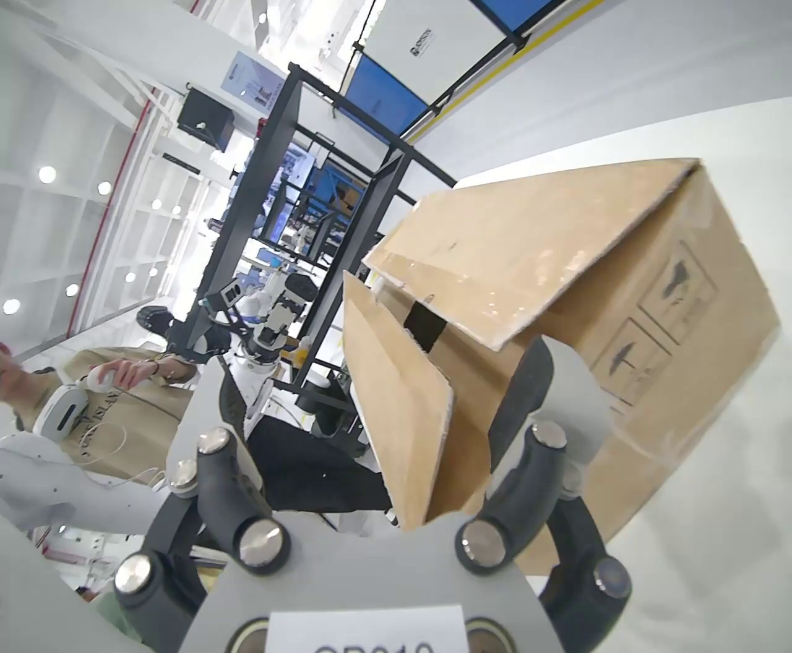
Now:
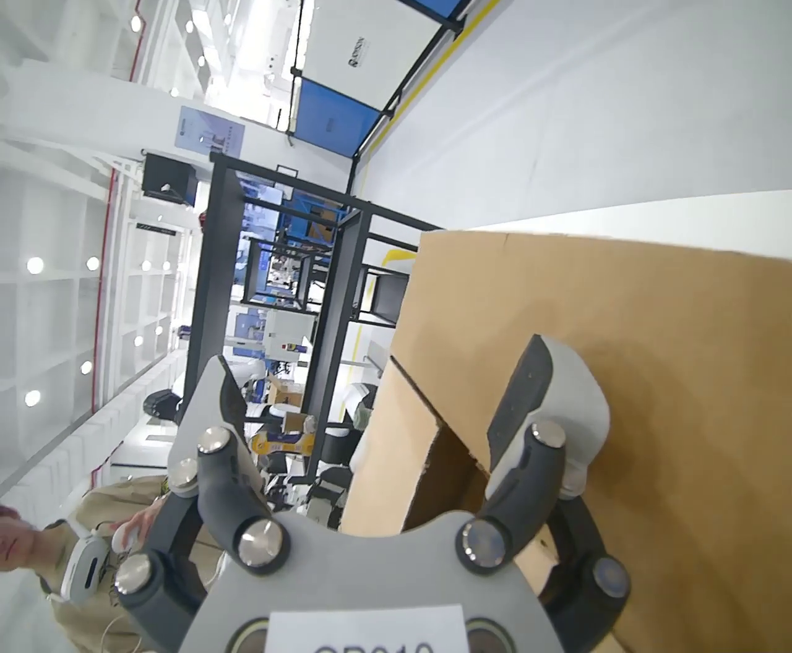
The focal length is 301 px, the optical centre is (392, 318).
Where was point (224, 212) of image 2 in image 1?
[283, 127]
